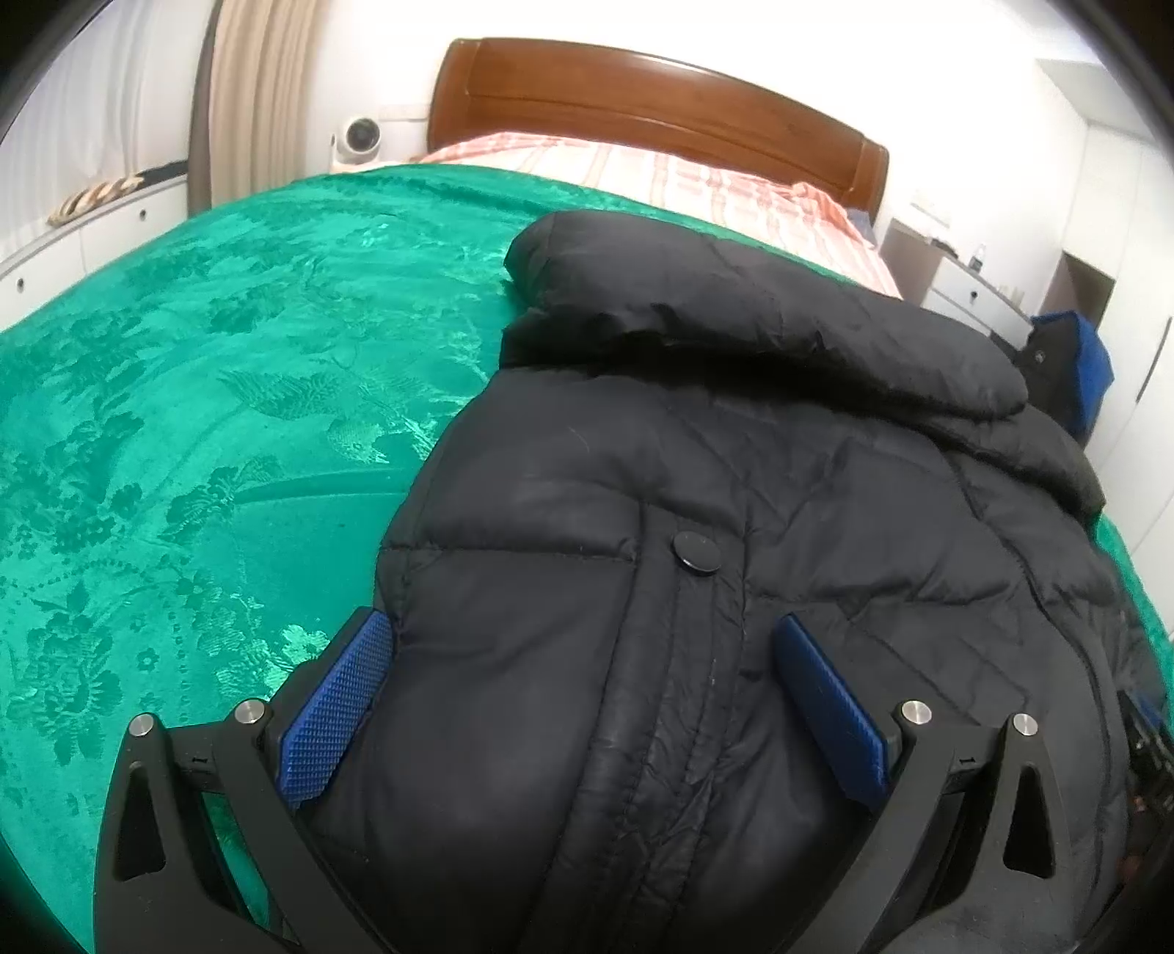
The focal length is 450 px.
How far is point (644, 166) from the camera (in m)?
1.19
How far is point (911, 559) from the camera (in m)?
0.12
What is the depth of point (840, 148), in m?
1.21
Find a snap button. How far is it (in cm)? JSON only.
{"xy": [695, 552], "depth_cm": 10.8}
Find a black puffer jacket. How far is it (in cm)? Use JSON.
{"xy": [734, 514], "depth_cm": 12.4}
